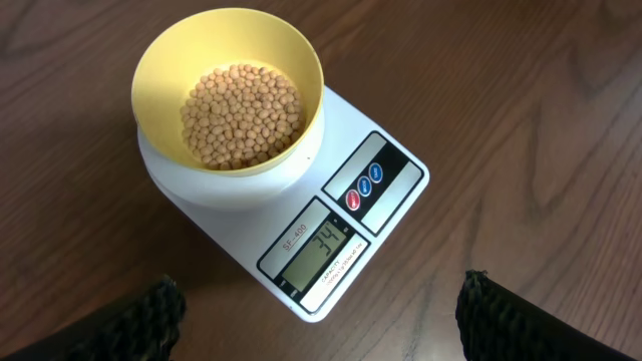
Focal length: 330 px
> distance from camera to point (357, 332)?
24.0 cm
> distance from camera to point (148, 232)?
25.6 cm
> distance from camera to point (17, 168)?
26.8 cm
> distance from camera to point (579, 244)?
26.8 cm
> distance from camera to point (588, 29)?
33.7 cm
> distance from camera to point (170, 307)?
9.7 cm
